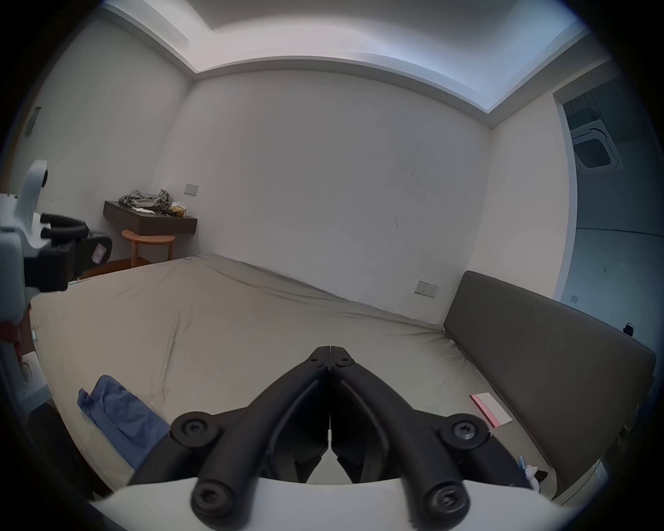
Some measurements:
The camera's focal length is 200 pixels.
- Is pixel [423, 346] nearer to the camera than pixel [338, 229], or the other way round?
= pixel [423, 346]
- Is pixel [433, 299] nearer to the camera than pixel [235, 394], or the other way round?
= pixel [235, 394]
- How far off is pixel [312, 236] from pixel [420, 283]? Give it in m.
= 0.88
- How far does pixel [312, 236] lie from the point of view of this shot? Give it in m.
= 1.41
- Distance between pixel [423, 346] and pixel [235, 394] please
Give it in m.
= 0.97
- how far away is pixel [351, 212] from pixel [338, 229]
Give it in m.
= 0.16
